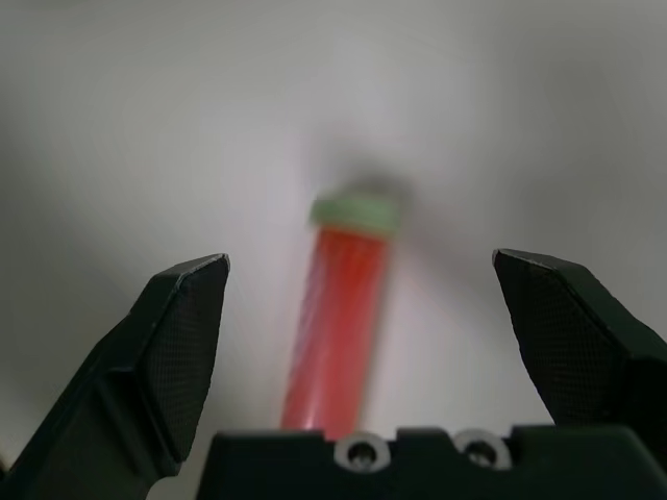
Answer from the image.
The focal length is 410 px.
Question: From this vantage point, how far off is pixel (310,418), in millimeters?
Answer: 148 mm from the camera.

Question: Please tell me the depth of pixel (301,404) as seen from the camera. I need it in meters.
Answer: Roughly 0.150 m.

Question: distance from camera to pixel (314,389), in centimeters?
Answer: Around 14.8 cm.

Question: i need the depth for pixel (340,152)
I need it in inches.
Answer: It's roughly 6.5 in from the lens.

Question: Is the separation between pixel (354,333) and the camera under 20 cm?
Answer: Yes

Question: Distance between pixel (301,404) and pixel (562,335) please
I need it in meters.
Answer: Looks like 0.101 m.

